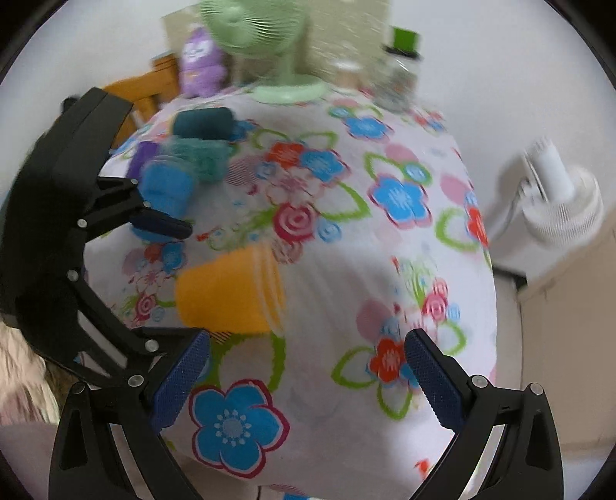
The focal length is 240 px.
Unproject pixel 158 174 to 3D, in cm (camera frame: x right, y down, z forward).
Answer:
(-15.8, -9.5, 20.4)

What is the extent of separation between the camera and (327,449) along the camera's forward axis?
0.472 ft

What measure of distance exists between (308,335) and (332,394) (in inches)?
2.12

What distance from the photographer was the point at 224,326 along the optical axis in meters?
0.158

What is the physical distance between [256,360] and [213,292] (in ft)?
0.231

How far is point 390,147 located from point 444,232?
16.4 cm

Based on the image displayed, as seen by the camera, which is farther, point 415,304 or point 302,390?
point 415,304

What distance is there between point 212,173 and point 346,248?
7.03 inches

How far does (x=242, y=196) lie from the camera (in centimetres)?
26.7

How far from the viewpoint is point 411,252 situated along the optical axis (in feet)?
0.744

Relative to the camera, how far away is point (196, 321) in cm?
15.8

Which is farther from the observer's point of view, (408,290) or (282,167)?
(282,167)

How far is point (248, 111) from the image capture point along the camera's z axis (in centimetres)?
38.4

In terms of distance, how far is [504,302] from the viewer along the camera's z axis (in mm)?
915

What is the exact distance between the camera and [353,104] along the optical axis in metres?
0.395

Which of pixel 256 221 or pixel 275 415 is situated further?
pixel 256 221

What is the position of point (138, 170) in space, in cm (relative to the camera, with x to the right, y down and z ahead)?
(-21.8, -11.9, 23.4)

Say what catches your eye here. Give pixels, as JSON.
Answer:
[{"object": "green fan", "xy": [265, 41]}]
